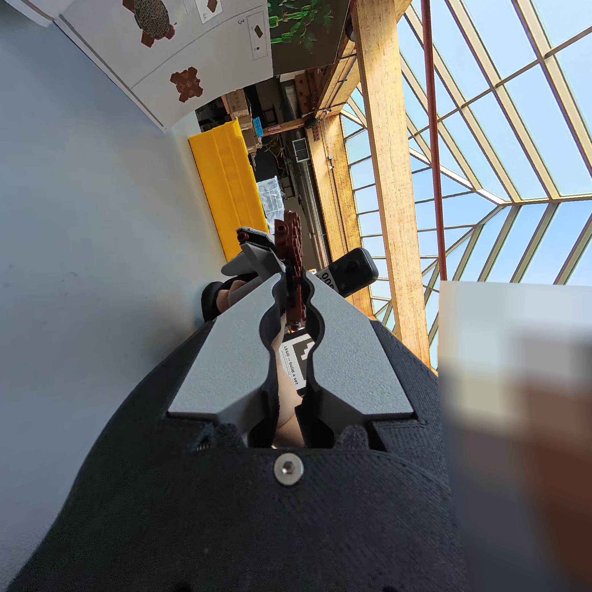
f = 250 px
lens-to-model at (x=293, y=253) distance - 148 millimeters
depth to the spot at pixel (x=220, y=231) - 525 millimeters
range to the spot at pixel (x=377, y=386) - 71 millimeters
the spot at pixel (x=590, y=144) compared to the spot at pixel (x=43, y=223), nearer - the spot at pixel (x=43, y=223)
